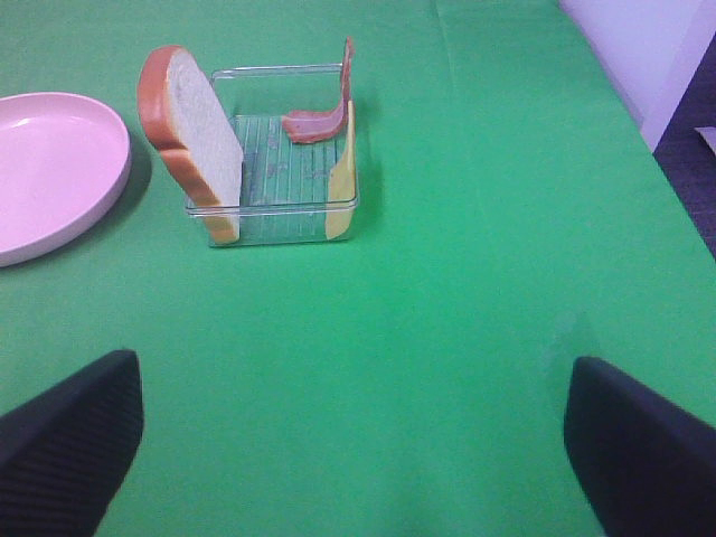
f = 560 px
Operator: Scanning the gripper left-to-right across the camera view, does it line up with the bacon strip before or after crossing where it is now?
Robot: before
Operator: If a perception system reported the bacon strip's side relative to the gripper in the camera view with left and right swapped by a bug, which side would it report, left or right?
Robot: right
